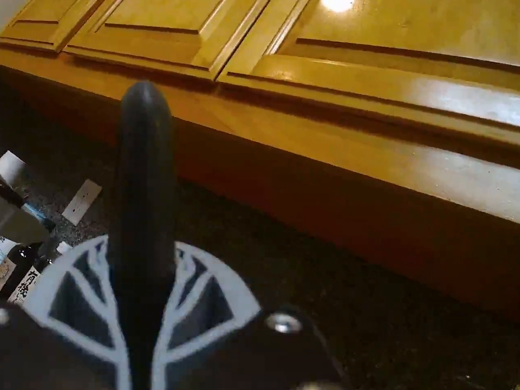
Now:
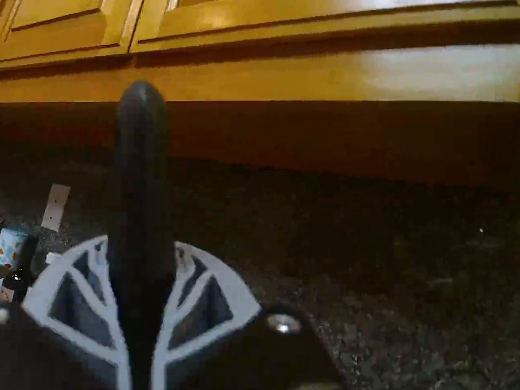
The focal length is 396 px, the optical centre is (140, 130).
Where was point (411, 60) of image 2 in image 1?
[487, 173]
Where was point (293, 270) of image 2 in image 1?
hidden
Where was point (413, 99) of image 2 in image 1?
[478, 209]
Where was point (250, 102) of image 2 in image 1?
[321, 163]
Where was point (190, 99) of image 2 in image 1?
[262, 141]
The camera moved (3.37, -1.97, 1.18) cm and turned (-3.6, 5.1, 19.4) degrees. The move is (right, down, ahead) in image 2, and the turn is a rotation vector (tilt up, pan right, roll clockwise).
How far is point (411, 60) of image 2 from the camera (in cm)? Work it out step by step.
In image 1: (487, 173)
Lens distortion: too large to triangulate
Depth ≈ 29.7 cm
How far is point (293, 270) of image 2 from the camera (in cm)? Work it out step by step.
In image 1: hidden, so can't triangulate
Depth ≈ 56.6 cm
